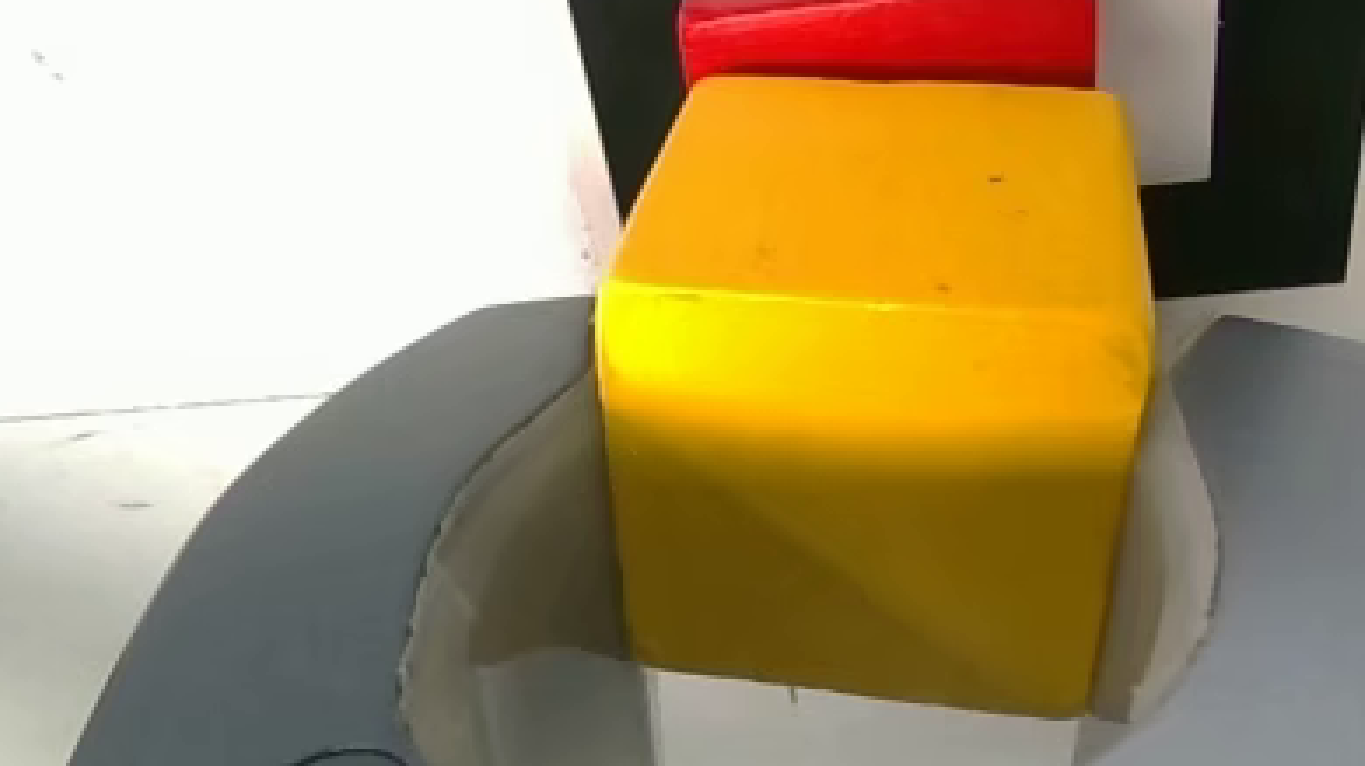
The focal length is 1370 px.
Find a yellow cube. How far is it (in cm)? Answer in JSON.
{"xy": [873, 306], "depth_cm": 9.7}
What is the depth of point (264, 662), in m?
0.081
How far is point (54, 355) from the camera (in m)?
0.227
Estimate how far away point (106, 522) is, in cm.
25.1
